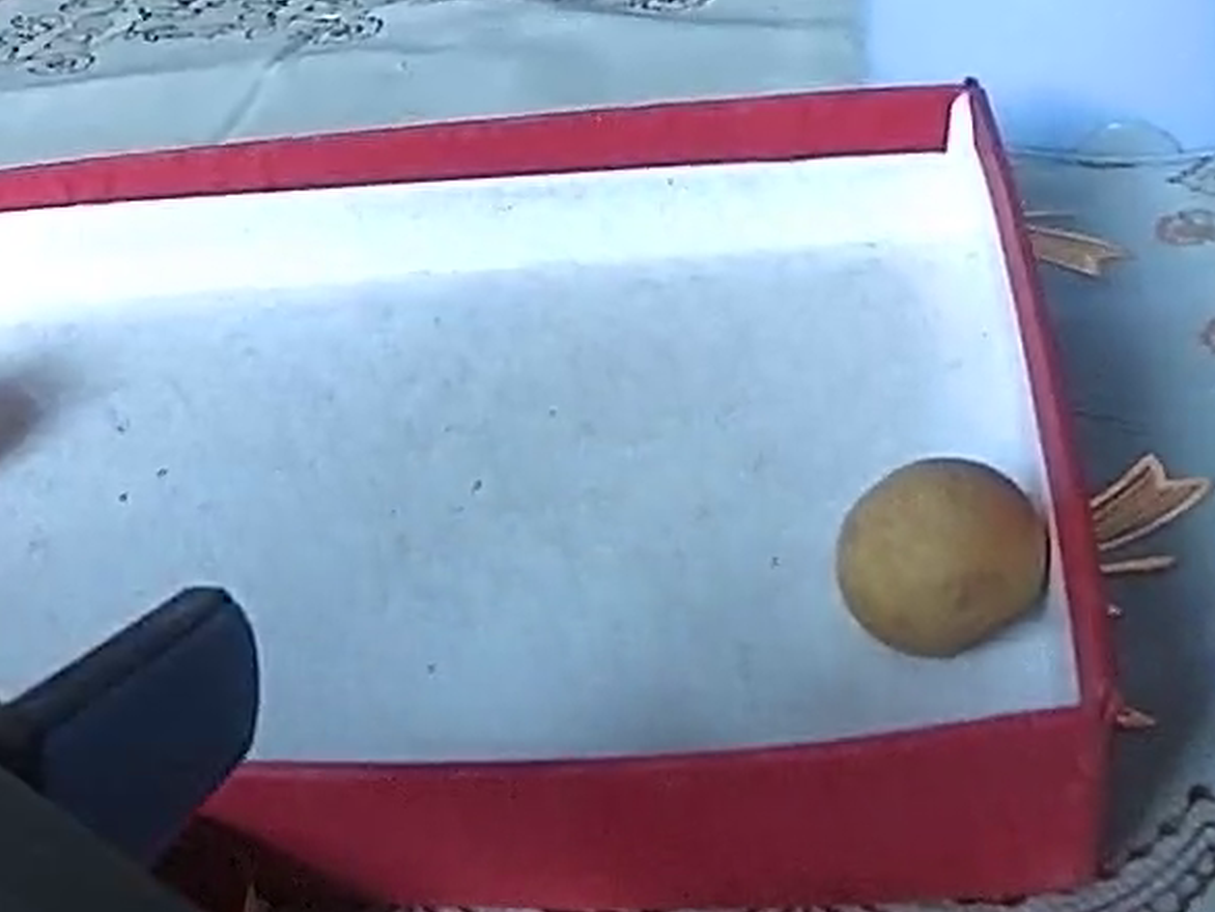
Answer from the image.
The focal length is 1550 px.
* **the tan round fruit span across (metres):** 0.03
